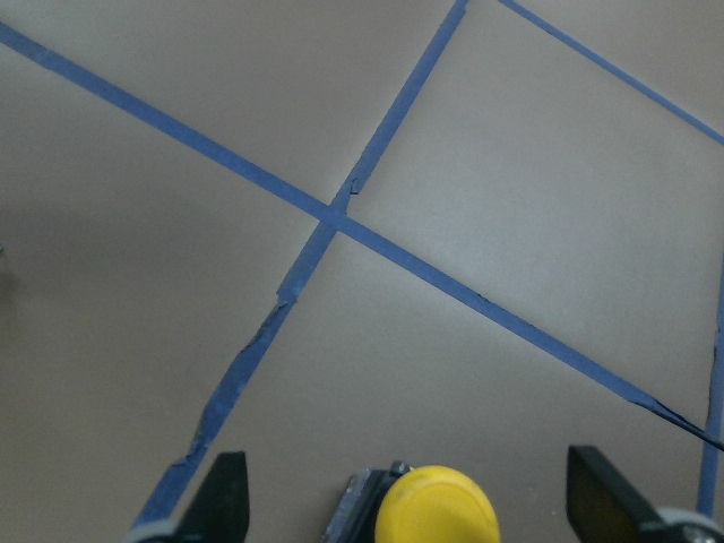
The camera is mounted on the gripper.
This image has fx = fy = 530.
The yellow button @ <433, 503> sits 149 millimeters from the camera.
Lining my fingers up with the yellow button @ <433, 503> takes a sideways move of 8 millimeters to the right.
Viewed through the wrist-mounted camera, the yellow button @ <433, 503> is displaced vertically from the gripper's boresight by 7 millimeters down.
